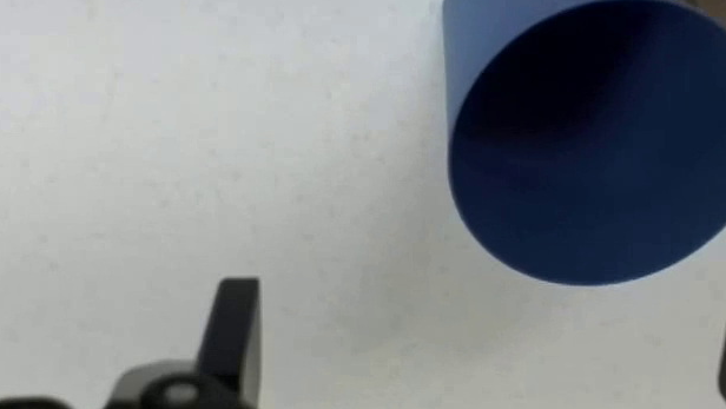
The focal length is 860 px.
80 cm: is the surface at [64, 232] farther than that from the camera? Format: JSON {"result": false}
What distance is the surface at [297, 140] from the camera at? I need it in cm. Format: JSON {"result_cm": 40.3}
Does the surface at [572, 382] lie farther from the camera than the surface at [402, 104]? Format: JSON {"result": true}
Which one is closer up, the surface at [631, 304] or the surface at [125, 107]? Format: JSON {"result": "surface at [125, 107]"}
